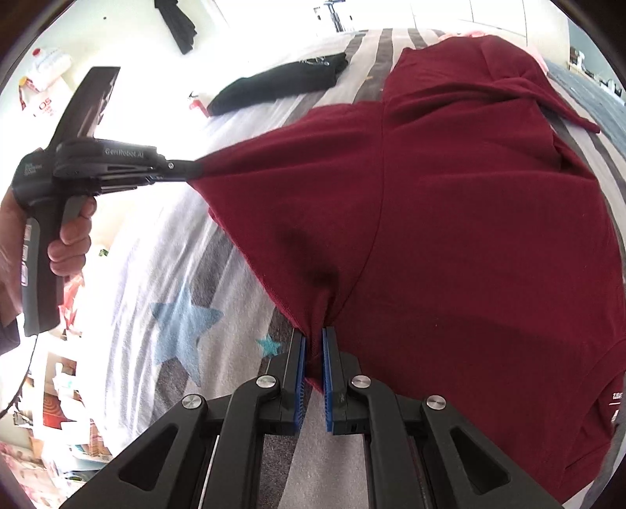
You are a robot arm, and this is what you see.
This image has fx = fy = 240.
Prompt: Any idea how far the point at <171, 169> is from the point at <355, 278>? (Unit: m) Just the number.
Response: 0.149

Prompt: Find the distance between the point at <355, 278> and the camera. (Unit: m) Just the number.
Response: 0.133

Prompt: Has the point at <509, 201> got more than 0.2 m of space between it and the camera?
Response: no

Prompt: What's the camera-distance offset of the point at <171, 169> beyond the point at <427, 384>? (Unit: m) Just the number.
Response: 0.045

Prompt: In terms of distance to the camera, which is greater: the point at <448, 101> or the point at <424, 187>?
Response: point at <448, 101>

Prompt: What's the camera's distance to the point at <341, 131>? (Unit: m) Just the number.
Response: 0.182

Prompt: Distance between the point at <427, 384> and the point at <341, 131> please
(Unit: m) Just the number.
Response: 0.195

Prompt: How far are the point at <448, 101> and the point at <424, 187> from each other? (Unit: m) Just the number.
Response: 0.150

